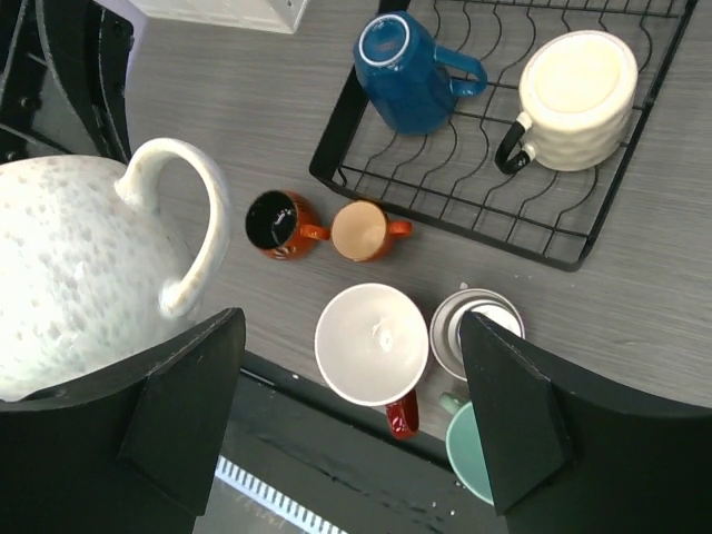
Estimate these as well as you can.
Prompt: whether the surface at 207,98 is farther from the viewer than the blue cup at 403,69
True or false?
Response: True

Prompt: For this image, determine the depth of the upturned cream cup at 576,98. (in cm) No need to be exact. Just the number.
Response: 33

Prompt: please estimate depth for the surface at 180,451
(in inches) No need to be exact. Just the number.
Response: 4

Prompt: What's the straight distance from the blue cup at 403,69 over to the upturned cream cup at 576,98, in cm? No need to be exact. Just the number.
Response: 14

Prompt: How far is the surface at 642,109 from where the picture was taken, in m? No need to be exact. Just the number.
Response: 0.39

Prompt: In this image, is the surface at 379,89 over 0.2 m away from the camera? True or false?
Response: True

